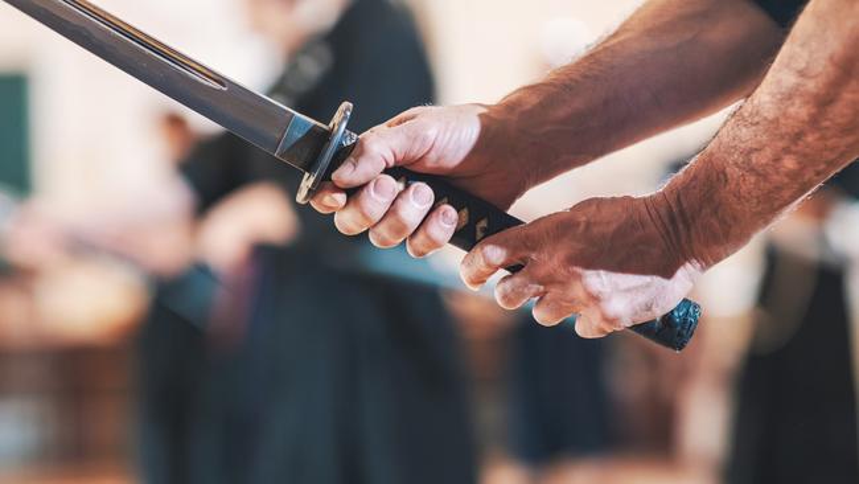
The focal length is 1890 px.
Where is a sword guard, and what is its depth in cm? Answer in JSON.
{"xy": [325, 154], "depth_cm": 123.3}
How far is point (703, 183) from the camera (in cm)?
130.0
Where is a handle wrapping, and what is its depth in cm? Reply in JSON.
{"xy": [500, 220], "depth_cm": 131.8}
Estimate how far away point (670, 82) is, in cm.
140.8
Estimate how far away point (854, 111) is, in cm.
119.5
